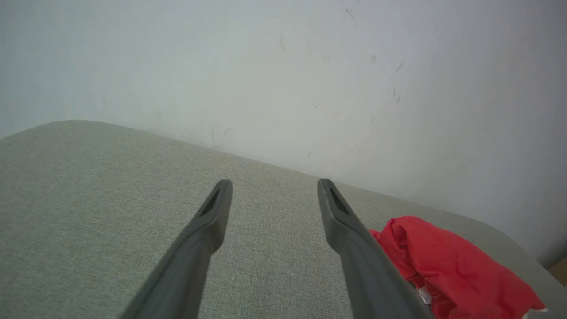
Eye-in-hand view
farthest of pixel x=413, y=200 and pixel x=234, y=244 = pixel x=413, y=200
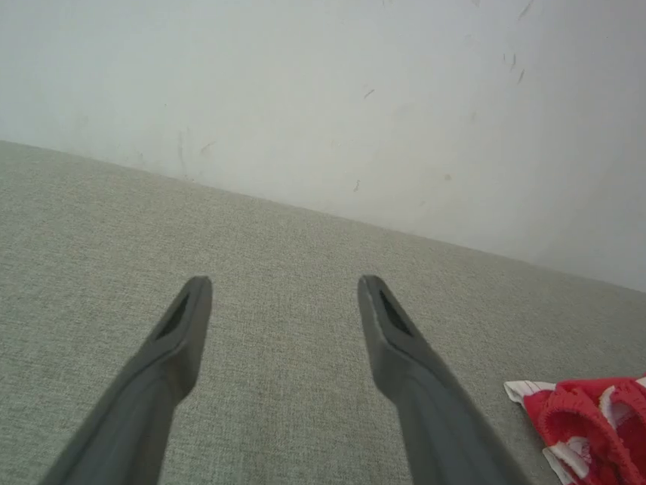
farthest of pixel x=340, y=126 and pixel x=303, y=254 = pixel x=340, y=126
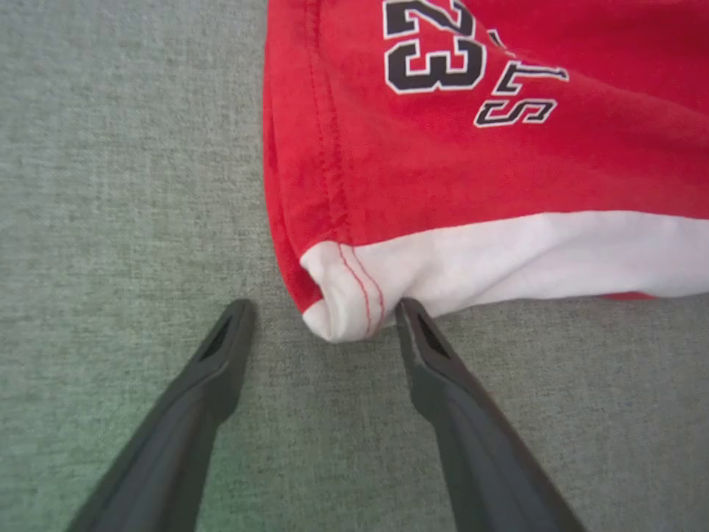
farthest of pixel x=640, y=61 and pixel x=228, y=115 = pixel x=640, y=61
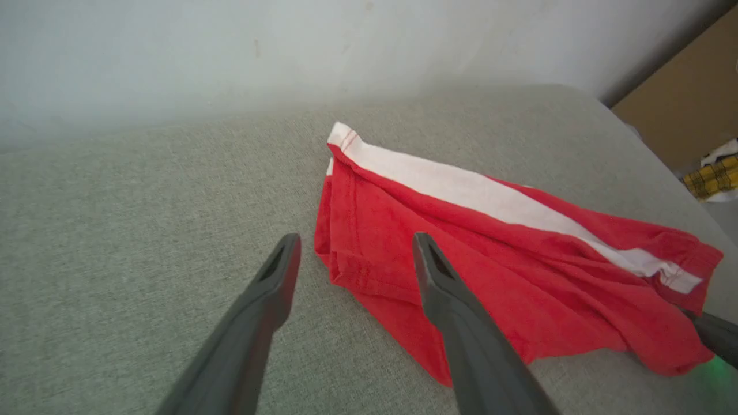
farthest of pixel x=415, y=216 and pixel x=216, y=64 = pixel x=216, y=64
